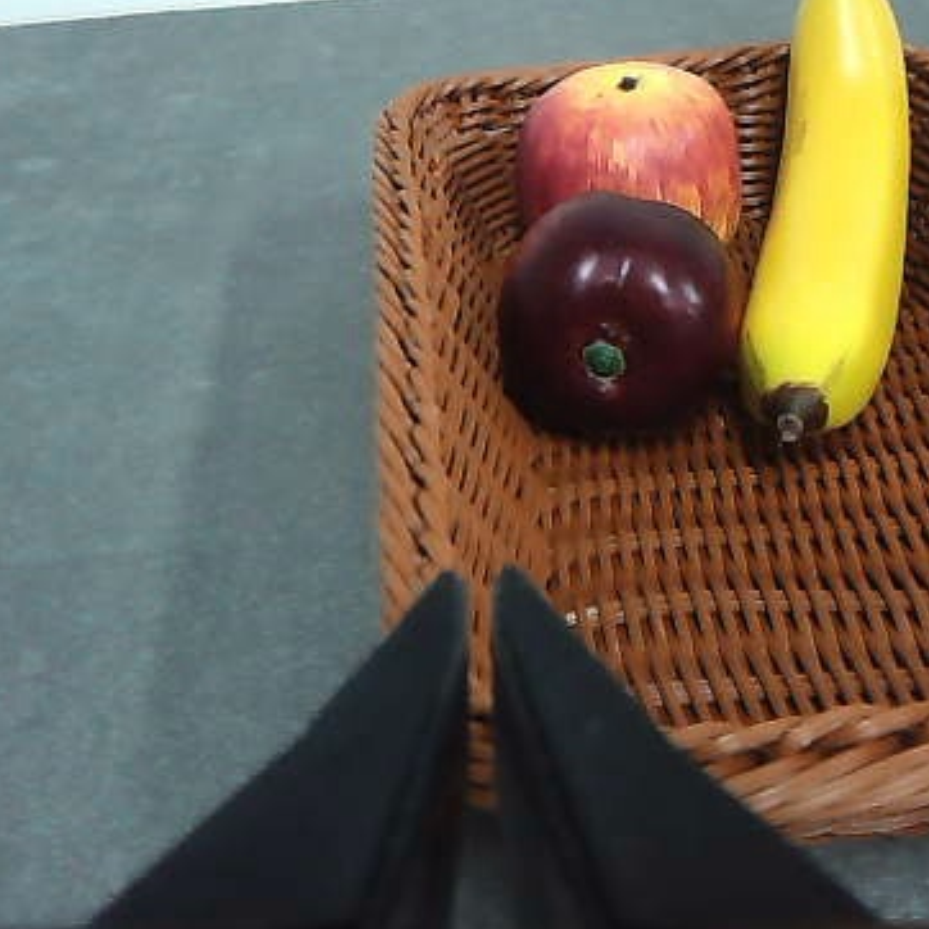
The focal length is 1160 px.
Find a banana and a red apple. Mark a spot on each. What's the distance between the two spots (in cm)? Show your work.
Banana: pixel (817, 324), depth ~ 28.7 cm
Red apple: pixel (630, 129), depth ~ 33.3 cm
Difference in the image plane ~ 6.9 cm
Depth difference = 33.3 - 28.7 = 4.6 cm
Total distance = sqrt(difference in the image plane**2 + depth difference**2) = sqrt(6.9**2 + 4.6**2) = 8.3 cm
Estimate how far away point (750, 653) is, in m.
0.253
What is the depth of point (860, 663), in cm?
24.9
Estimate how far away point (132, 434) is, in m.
0.347
